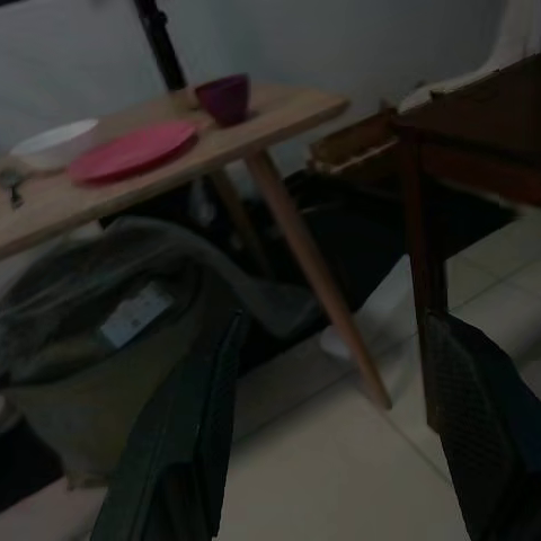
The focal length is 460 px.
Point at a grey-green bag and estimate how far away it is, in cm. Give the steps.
Pixel: (114, 327)
Edges: (20, 409), (222, 253)
Size in pixels = sqrt((222 - 20)^2 + (409 - 253)^2) = 255 px
Physical size: about 50.4 cm
Depth = focal length * physical size / size in pixels = 460 * 50.4 / 255 = 90.9 cm
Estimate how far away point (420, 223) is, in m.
0.649
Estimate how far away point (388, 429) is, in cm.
94.8
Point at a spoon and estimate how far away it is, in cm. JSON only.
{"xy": [10, 182], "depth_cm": 76.1}
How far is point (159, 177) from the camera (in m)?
0.611
